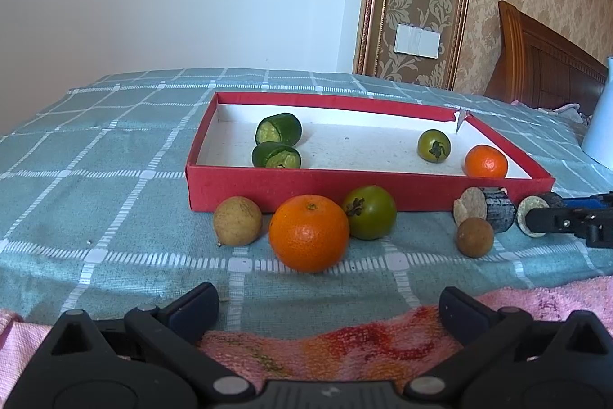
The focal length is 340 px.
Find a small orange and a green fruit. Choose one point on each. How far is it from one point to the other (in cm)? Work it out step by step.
Small orange: at (307, 228), depth: about 16.1 cm
Green fruit: at (369, 208), depth: about 19.3 cm
Gap in the image plane: about 3.5 cm
Depth gap = 19.3 - 16.1 = 3.2 cm
Straight-line distance = sqrt(gap in the image plane^2 + depth gap^2) = sqrt(3.5^2 + 3.2^2) = 4.7 cm
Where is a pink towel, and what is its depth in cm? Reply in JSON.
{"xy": [400, 348], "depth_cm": 12.3}
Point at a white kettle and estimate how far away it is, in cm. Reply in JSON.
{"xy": [607, 138], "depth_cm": 45.9}
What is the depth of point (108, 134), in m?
0.30
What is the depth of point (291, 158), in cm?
23.4
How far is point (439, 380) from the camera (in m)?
0.06
